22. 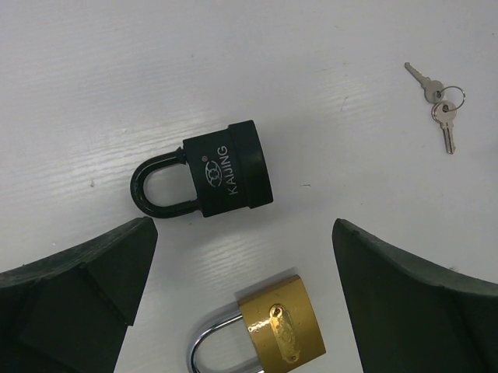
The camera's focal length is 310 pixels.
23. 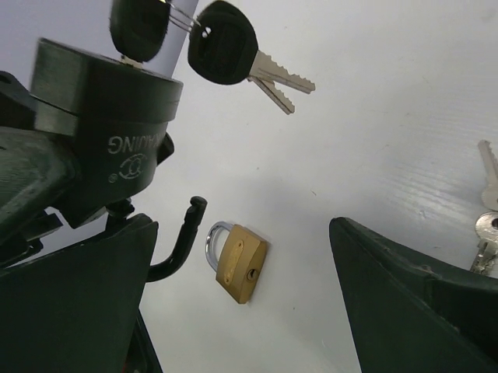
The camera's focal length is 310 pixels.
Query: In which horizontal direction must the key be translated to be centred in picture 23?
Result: Left
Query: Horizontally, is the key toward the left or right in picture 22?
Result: Right
